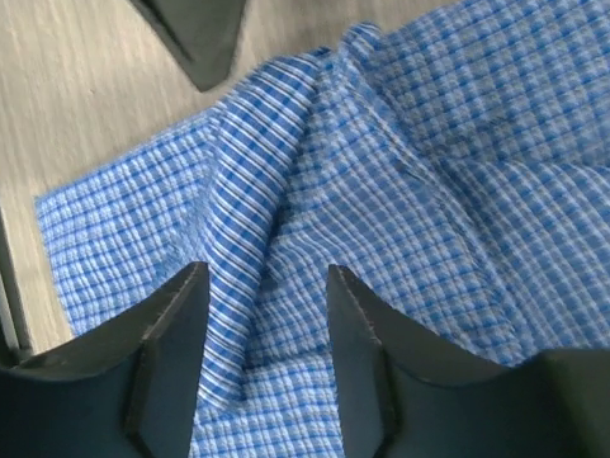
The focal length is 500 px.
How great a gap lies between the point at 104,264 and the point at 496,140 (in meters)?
0.19

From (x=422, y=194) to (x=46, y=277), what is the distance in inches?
8.66

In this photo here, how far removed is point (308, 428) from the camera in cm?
21.7

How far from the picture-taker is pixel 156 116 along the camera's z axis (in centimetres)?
25.3

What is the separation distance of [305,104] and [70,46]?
0.15 m

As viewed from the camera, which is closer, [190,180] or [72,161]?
[190,180]

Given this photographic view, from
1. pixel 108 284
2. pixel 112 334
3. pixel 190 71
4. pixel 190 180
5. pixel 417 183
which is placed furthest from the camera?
pixel 108 284

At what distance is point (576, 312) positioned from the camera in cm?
19.9

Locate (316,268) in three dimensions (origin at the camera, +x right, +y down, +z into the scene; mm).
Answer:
(5, 16, 209)

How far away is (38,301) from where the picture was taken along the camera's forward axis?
0.28 metres

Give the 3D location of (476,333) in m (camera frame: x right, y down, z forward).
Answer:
(0.064, 0.039, 0.191)

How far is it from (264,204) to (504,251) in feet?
0.31

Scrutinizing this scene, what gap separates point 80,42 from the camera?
0.26 m

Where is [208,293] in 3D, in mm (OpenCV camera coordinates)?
(-22, 15, 115)

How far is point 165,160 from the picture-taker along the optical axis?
0.22 m

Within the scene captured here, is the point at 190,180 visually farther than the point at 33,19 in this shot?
No

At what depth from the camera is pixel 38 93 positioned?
26.6 centimetres

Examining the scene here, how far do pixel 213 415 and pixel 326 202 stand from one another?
11.2 cm

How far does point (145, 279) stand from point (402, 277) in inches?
4.98

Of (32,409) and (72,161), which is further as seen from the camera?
(72,161)

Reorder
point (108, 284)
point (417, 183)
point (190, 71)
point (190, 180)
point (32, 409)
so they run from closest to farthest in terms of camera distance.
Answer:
1. point (32, 409)
2. point (190, 71)
3. point (417, 183)
4. point (190, 180)
5. point (108, 284)

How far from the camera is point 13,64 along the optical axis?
10.52 inches

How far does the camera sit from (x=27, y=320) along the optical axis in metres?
0.29
